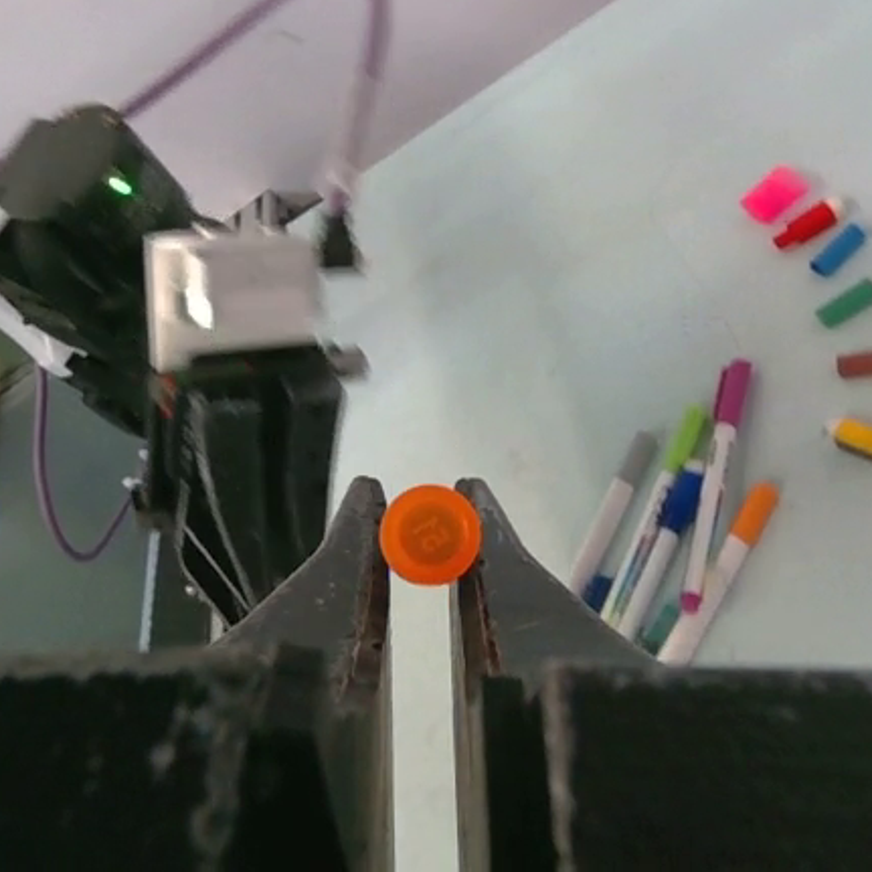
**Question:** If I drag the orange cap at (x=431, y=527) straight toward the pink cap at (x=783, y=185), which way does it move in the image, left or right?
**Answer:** right

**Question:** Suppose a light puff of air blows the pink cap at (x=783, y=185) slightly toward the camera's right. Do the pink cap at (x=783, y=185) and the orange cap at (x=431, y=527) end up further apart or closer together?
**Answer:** further apart

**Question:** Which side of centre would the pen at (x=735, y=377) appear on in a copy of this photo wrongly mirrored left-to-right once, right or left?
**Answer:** left

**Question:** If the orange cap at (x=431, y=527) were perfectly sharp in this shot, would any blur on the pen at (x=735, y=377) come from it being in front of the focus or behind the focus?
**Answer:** behind the focus

